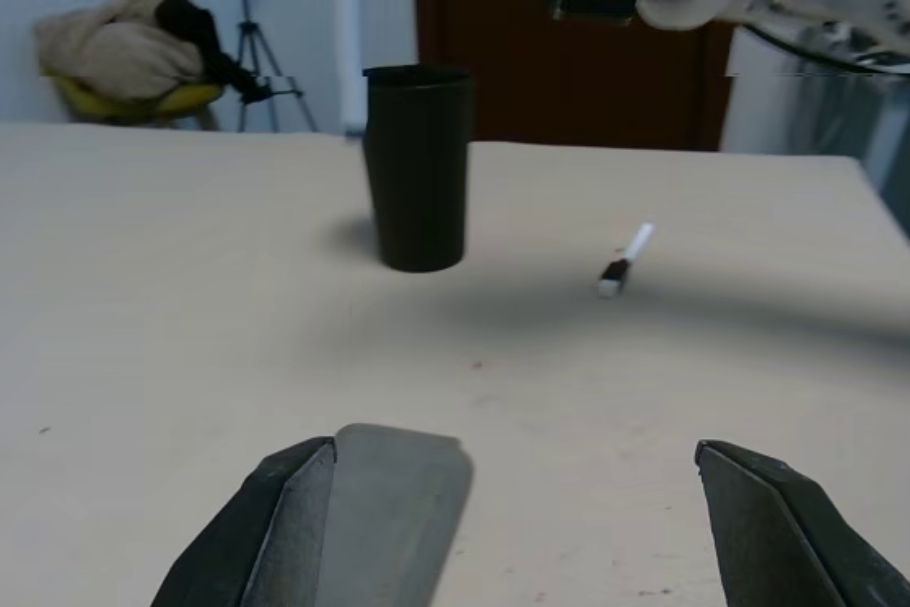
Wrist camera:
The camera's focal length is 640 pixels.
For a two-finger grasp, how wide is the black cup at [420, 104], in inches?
2.4

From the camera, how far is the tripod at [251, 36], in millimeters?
1965

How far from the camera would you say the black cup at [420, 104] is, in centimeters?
34.5

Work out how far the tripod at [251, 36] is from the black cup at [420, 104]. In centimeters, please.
197.7

